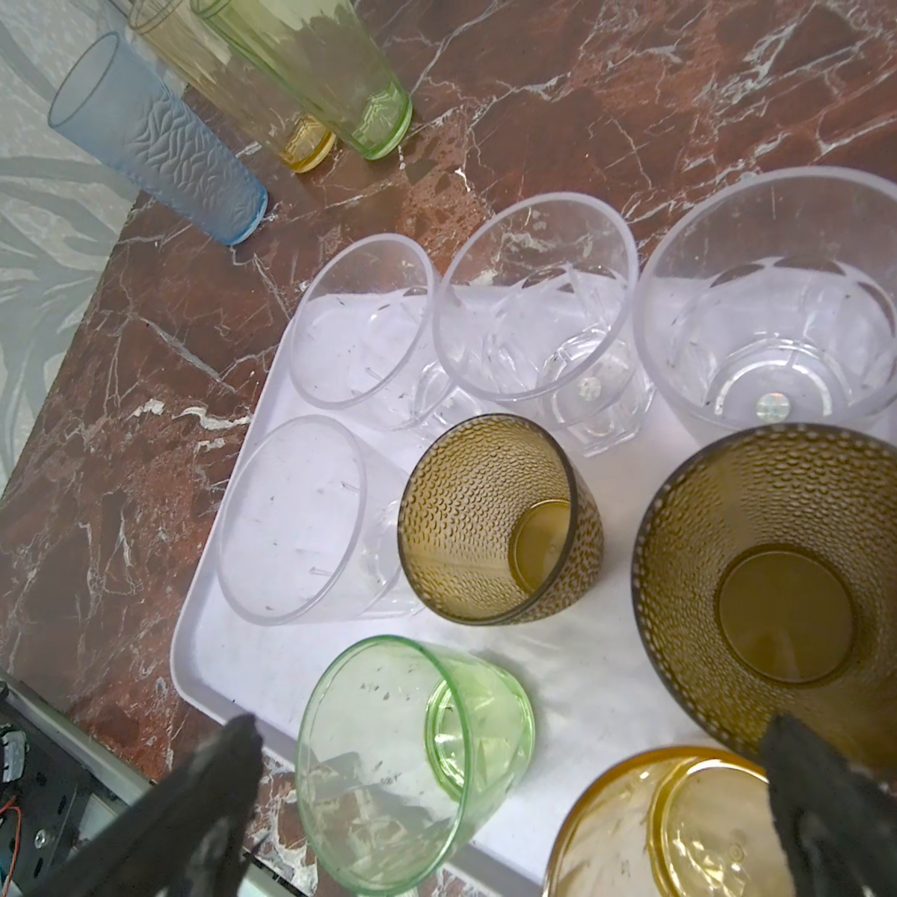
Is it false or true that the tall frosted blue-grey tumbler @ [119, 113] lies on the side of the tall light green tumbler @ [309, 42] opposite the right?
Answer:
true
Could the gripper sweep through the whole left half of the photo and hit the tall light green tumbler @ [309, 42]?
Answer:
yes
